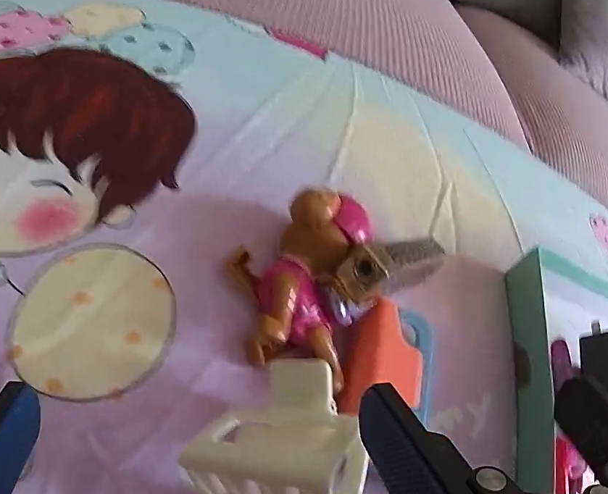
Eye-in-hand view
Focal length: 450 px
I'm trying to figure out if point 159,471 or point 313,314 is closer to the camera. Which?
point 159,471
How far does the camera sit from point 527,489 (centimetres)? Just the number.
17.5
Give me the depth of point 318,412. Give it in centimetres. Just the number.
13.4
